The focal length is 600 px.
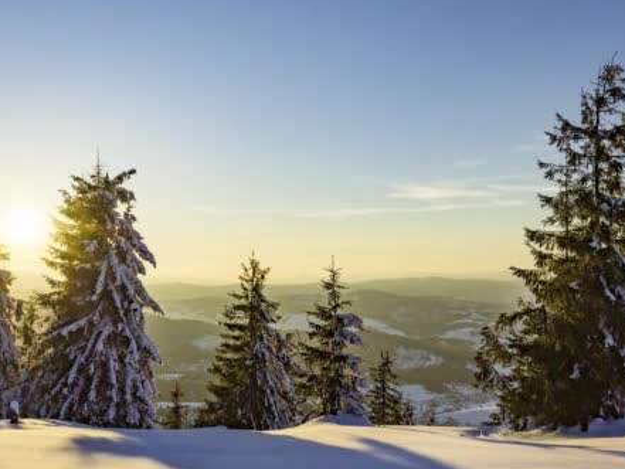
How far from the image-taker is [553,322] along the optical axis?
64.0ft

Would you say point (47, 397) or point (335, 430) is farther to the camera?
point (47, 397)

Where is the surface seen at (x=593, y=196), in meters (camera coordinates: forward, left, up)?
(19.86, -9.36, 1.27)

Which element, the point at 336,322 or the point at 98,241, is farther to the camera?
the point at 336,322

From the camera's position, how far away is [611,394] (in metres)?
18.6

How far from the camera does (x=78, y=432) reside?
10068 mm

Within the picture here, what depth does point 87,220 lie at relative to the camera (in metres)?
23.7

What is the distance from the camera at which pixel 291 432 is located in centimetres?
1272

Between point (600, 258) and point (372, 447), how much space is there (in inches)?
513

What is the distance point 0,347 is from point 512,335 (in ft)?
78.3

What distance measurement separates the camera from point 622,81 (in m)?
20.1

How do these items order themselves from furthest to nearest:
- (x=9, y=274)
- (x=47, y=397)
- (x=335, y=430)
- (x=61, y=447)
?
(x=9, y=274)
(x=47, y=397)
(x=335, y=430)
(x=61, y=447)

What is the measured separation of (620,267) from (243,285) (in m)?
19.1

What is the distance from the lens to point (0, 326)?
96.3 ft

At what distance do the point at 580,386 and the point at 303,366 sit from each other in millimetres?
18361

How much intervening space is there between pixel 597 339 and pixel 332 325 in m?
15.6

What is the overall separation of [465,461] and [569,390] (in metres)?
12.0

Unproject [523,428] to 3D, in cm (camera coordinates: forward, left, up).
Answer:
(2045, -725, -667)

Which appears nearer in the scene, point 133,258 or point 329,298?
point 133,258

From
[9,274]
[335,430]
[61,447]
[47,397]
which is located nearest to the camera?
[61,447]

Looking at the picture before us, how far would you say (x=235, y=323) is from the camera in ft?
107

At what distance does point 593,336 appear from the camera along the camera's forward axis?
1899 centimetres

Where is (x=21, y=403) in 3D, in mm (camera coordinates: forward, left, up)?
(23839, 11544, -6704)
